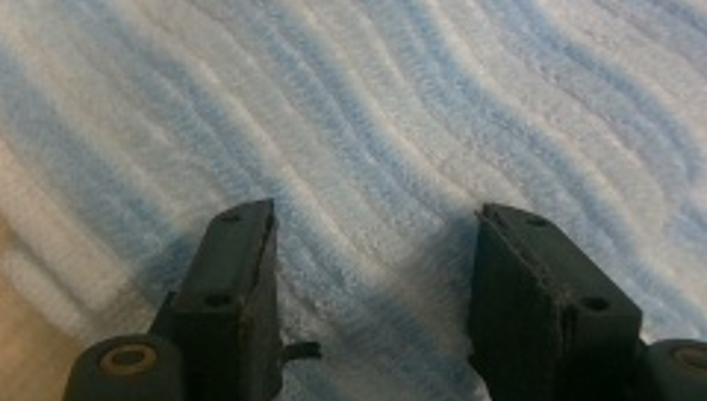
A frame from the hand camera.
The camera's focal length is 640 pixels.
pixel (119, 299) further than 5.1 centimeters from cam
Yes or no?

Yes

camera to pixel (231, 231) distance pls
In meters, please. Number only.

0.091

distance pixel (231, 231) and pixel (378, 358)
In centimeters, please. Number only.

3.6

